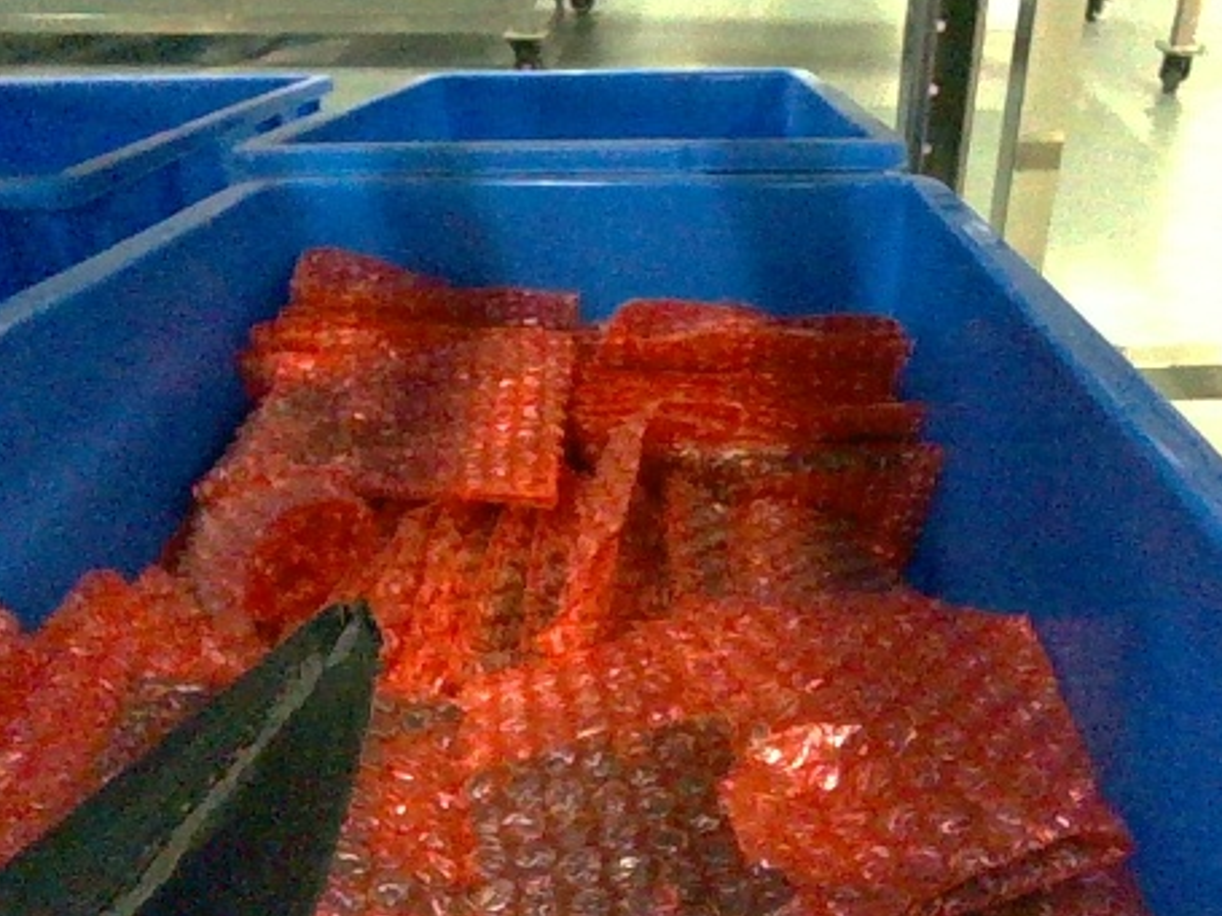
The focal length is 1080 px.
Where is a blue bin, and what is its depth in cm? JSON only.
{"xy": [742, 119], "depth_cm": 99.4}
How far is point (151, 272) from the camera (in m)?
0.42
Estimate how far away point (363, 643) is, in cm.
9.8
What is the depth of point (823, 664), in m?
0.29
